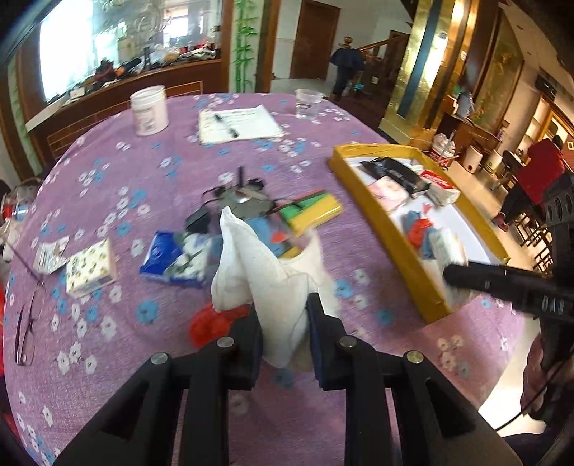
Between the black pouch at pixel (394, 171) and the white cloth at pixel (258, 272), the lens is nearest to the white cloth.
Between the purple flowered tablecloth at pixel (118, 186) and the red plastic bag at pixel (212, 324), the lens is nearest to the red plastic bag.
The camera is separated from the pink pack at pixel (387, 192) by 30.9 cm.
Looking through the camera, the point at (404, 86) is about 152.8 cm away.
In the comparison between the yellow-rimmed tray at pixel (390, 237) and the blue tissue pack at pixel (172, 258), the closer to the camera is the blue tissue pack.
